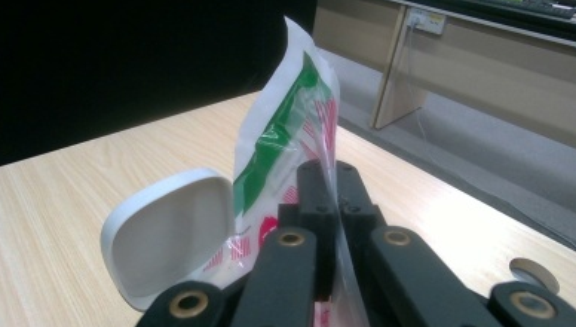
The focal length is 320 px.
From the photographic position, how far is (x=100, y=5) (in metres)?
0.710

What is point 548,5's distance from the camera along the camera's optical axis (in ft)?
4.258

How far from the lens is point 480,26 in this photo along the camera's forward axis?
1.347m

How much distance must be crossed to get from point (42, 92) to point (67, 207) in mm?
485

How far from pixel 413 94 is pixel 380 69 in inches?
15.07

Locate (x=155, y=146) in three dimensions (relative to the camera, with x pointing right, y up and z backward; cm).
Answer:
(-19.8, 2.6, -48.5)

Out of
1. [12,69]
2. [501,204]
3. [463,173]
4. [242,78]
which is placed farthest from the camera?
[463,173]

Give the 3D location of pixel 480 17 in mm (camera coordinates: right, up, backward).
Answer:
(608, 462, -1002)

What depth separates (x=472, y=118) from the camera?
7.151ft

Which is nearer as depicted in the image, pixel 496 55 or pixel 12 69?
pixel 12 69

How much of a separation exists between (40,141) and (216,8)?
0.570m

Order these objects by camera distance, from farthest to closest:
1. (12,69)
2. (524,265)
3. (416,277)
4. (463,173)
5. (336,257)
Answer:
1. (463,173)
2. (12,69)
3. (524,265)
4. (336,257)
5. (416,277)

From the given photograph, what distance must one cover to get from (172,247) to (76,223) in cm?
24.9

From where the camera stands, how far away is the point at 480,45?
54.36 inches

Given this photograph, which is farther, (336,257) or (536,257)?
(536,257)

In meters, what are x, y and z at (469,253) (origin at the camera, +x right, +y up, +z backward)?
(0.214, -0.106, -0.374)

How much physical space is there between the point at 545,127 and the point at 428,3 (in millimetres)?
755

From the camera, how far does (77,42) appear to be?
0.714 metres

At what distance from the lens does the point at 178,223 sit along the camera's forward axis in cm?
17.3

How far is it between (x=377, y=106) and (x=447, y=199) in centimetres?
141.9

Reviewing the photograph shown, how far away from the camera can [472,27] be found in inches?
53.76

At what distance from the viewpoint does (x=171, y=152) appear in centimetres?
47.7

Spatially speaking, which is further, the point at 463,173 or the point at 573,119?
the point at 463,173
